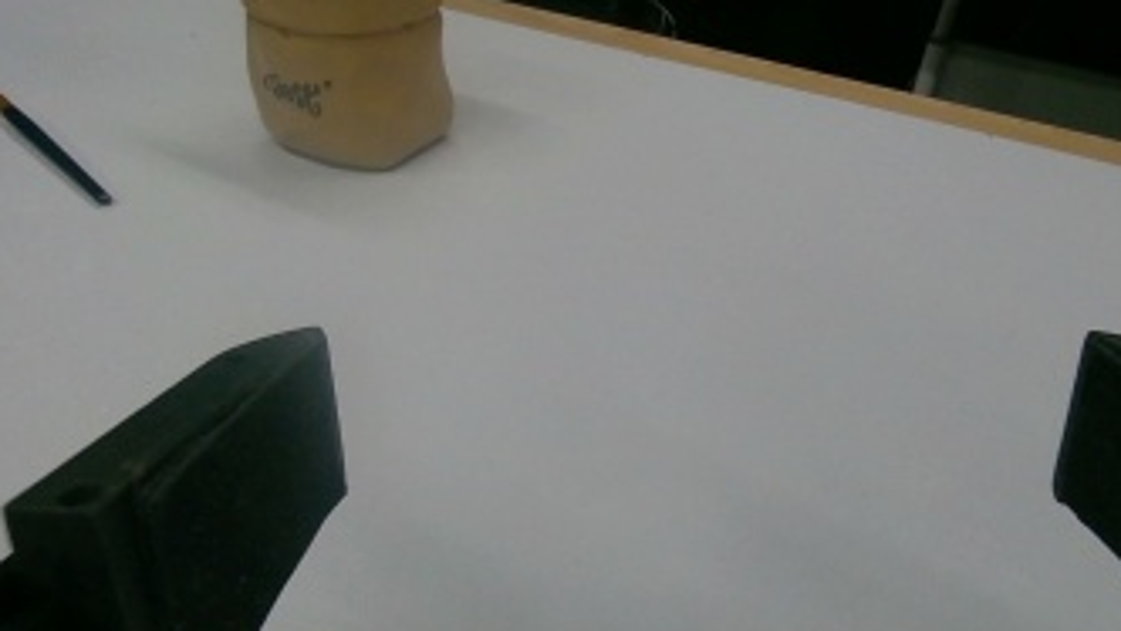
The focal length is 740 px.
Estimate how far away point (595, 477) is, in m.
0.191
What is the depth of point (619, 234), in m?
0.284
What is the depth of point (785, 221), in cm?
29.8
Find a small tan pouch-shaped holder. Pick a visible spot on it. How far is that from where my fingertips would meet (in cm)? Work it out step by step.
Where the fingertips would meet: pixel (688, 366), depth: about 11.2 cm
Small tan pouch-shaped holder: pixel (346, 18), depth: about 27.2 cm
Ahead = object depth - fingertip depth = 27.2 - 11.2 = 16.0 cm
Right of the fingertips: about -11.5 cm
Down from the fingertips: about -12.0 cm
Distance = sqrt(ahead^2 + right^2 + down^2) = sqrt(16.0^2 + (-11.5)^2 + (-12.0)^2) = 23.1 cm
